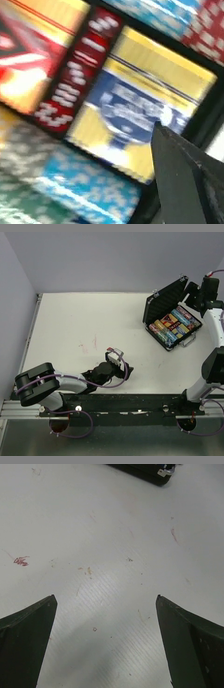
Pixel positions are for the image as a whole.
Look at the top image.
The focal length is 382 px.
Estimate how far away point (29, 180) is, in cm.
27.4
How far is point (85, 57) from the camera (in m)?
0.267
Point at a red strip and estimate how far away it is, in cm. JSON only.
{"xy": [80, 68], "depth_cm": 26.9}
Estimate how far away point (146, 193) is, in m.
0.268
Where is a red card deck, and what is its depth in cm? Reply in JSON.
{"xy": [21, 39], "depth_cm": 26.8}
